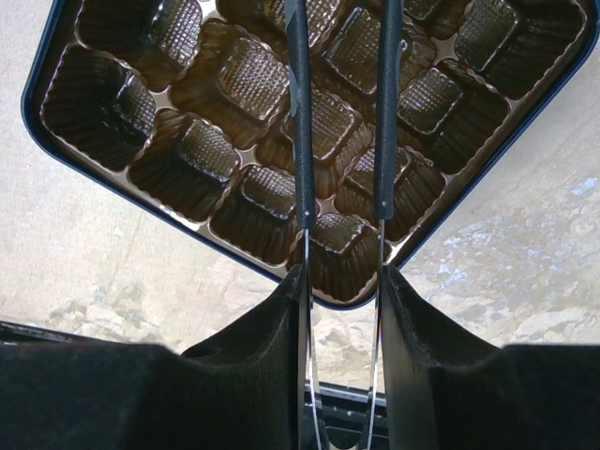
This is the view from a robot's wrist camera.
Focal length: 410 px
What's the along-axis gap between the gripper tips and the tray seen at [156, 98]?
Something like 7.0 cm.
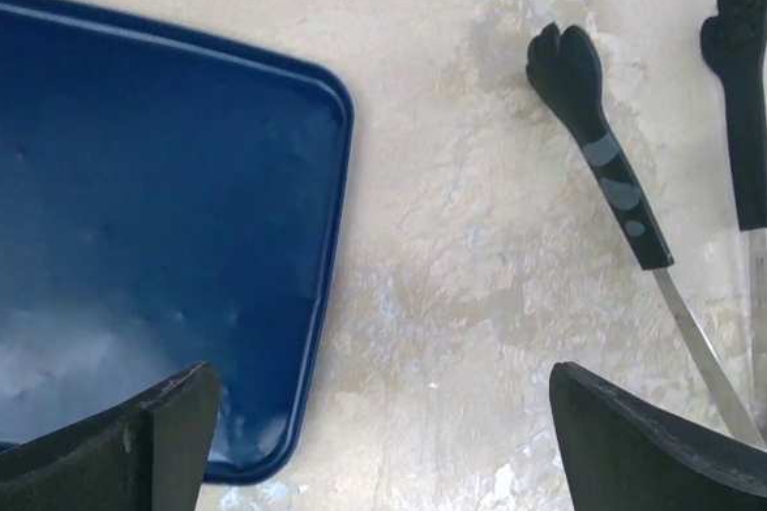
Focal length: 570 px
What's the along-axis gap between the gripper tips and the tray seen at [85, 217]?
Something like 10.0 cm.
